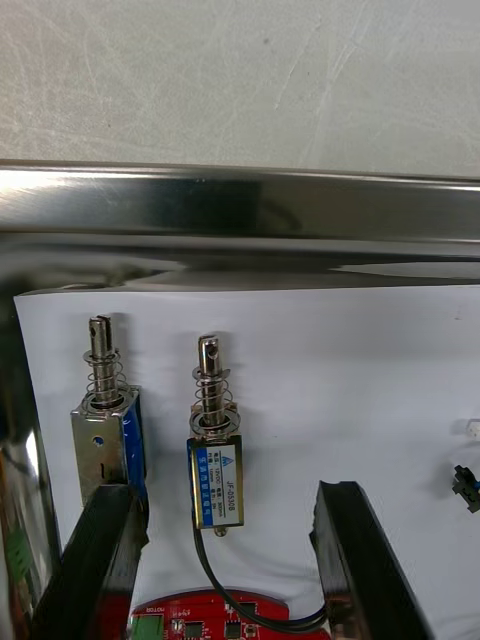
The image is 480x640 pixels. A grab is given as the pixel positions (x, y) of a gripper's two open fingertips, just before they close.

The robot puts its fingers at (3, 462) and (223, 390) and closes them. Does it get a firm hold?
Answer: No

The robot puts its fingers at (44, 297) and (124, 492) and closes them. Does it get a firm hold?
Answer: Yes

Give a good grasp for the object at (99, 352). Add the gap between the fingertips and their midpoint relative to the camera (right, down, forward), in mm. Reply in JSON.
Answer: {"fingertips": [[37, 399], [178, 390]], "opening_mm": 38, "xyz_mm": [-33, 23, 106]}

